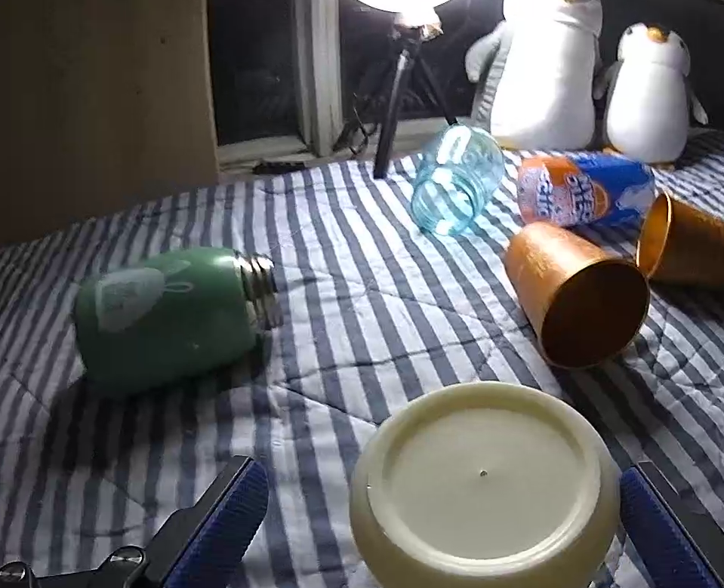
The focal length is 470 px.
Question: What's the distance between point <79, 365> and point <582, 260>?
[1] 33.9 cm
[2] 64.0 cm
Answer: [1]

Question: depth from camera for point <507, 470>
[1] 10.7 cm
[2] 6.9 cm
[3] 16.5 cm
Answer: [1]

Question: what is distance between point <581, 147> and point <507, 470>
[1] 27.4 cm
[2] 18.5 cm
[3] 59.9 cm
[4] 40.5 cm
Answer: [3]

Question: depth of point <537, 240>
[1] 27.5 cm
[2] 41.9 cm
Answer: [1]

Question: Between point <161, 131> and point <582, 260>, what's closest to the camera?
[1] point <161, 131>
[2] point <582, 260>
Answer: [2]

